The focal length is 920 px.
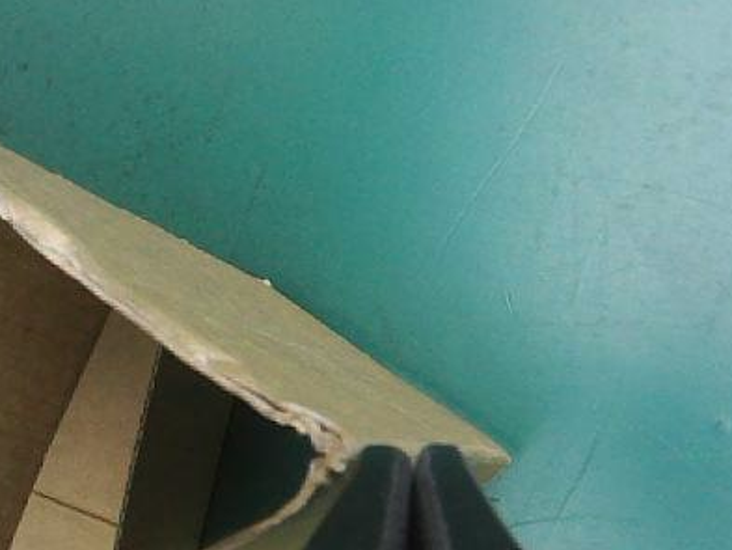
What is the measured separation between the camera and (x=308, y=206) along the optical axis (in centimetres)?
32.4

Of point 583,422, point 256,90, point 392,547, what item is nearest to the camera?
point 392,547

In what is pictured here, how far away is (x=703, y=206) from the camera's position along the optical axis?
0.918 ft

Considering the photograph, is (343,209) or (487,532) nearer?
(487,532)

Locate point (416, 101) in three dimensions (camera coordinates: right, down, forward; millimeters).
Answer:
(17, -59, 314)

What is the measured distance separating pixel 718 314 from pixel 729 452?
41 mm

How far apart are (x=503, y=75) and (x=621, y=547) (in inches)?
6.08

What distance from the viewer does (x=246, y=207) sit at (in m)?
0.331

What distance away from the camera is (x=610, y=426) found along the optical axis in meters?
0.283

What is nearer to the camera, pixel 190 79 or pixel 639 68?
pixel 639 68

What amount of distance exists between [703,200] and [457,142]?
81 millimetres

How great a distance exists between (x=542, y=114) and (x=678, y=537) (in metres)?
0.138

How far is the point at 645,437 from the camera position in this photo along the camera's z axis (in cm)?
27.9

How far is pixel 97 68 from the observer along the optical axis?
0.359 metres

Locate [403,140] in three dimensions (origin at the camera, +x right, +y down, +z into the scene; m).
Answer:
(0.013, -0.046, 0.314)

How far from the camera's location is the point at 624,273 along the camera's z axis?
0.937 ft

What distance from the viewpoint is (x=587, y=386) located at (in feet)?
0.938

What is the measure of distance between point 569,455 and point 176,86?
194mm

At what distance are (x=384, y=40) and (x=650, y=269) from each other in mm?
120

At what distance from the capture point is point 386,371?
300 mm

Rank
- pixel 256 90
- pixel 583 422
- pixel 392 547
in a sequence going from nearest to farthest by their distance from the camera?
1. pixel 392 547
2. pixel 583 422
3. pixel 256 90

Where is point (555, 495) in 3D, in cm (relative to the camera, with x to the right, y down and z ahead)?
(5.9, 6.9, 28.6)
